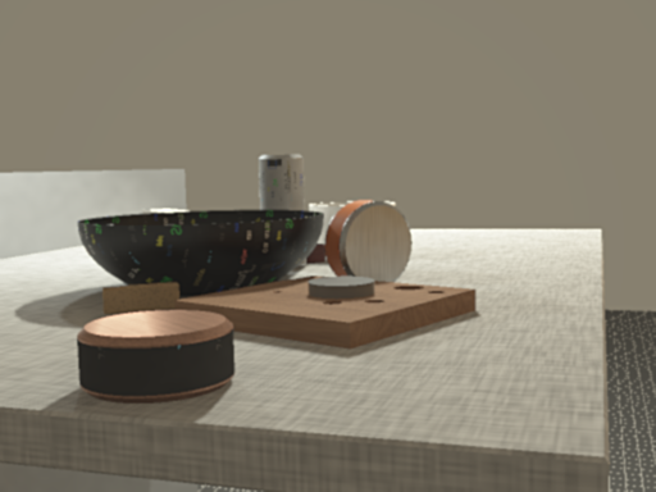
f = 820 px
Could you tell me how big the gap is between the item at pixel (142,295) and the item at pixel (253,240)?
2.1 centimetres
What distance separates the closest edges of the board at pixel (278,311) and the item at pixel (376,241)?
1.9 centimetres
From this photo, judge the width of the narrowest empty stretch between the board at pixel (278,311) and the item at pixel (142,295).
4.5 centimetres
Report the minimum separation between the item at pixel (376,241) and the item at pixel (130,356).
28.6 centimetres
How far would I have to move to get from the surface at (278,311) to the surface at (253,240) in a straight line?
16.6 centimetres
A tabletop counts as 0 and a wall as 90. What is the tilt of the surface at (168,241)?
78 degrees
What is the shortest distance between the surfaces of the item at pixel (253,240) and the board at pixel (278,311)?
2.7 centimetres
